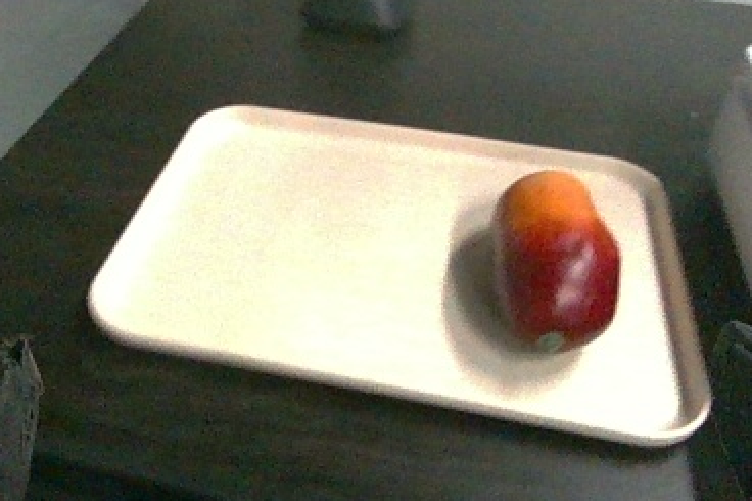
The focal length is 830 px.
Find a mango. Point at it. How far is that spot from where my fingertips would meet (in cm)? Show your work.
Where the fingertips would meet: at (371, 375), depth ~ 10.0 cm
Mango: at (554, 258), depth ~ 38.5 cm
Forward = object depth - fingertip depth = 38.5 - 10.0 = 28.5 cm
Right of the fingertips ~ 11.1 cm
Down from the fingertips ~ 1.0 cm
Total distance = sqrt(forward**2 + right**2 + down**2) = sqrt(28.5**2 + 11.1**2 + 1.0**2) = 30.6 cm
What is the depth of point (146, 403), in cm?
38.4
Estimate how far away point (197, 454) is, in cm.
36.3
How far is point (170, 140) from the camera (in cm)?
56.2
